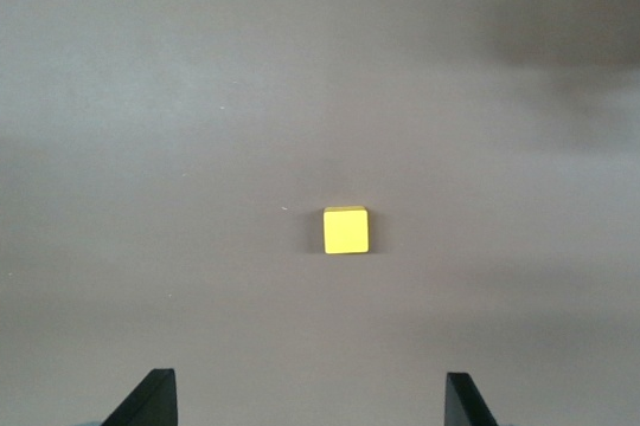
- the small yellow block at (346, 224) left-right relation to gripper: right
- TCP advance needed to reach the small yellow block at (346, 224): 37 cm
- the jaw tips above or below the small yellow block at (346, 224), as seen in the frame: below
